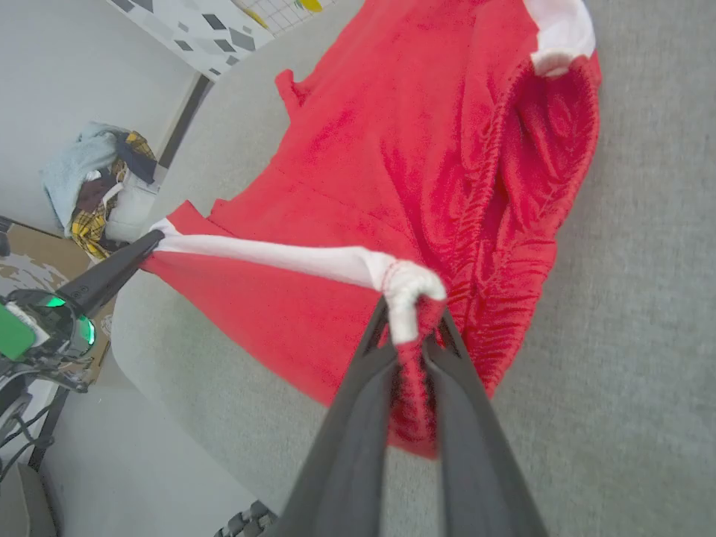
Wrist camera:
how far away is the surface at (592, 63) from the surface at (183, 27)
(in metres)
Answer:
1.584 metres
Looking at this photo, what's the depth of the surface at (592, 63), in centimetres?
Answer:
15.4 centimetres
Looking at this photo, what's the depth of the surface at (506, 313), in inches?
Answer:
5.6 inches
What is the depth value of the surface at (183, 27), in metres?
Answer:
1.342 metres
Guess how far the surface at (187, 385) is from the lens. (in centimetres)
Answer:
34.7 centimetres
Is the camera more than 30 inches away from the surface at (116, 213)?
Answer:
yes
